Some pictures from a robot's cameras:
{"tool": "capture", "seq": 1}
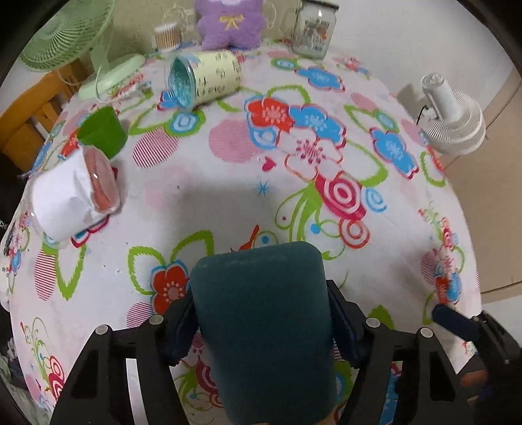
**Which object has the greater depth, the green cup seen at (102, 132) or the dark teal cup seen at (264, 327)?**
green cup

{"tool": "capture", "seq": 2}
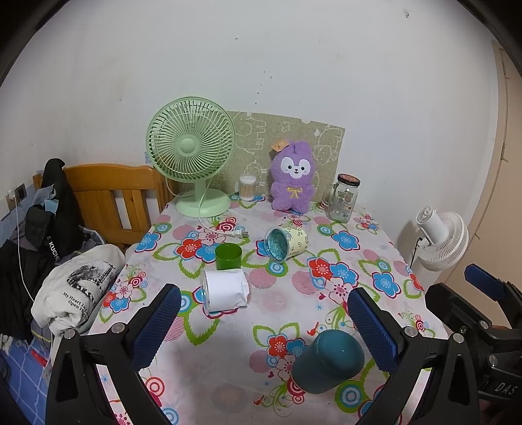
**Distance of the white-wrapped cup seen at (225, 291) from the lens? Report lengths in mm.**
280

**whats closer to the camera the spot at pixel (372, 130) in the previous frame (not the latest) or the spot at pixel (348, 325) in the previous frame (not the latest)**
spot at pixel (348, 325) in the previous frame (not the latest)

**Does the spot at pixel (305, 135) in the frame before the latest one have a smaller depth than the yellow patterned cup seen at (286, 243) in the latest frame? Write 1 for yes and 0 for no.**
1

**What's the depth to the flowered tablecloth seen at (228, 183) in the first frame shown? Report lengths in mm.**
167

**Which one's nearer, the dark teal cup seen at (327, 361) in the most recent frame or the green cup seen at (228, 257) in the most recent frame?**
dark teal cup

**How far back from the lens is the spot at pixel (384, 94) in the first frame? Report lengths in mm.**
270

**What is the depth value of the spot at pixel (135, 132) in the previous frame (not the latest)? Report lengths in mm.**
183

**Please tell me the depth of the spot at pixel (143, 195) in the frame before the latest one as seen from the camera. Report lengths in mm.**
156

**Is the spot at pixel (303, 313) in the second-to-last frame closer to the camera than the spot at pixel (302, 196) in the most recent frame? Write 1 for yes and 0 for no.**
1

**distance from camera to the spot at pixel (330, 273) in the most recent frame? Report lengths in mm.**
413

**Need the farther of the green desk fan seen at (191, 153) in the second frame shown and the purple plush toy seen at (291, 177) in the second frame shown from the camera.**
purple plush toy

